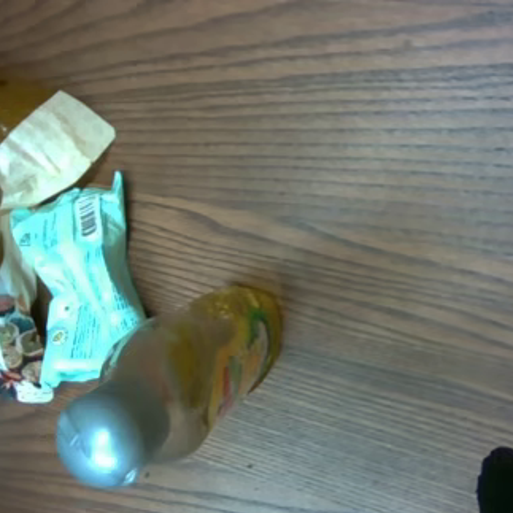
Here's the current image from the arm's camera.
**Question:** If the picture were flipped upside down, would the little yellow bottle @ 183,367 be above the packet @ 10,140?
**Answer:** yes

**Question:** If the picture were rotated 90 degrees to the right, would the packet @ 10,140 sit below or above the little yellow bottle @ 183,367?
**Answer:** above

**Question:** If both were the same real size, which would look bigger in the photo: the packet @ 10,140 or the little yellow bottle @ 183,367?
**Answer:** the little yellow bottle

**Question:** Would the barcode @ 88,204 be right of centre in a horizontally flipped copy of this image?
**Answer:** yes

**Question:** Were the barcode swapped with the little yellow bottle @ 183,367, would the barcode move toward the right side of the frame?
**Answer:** yes

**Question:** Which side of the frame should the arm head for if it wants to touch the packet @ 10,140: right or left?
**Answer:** left

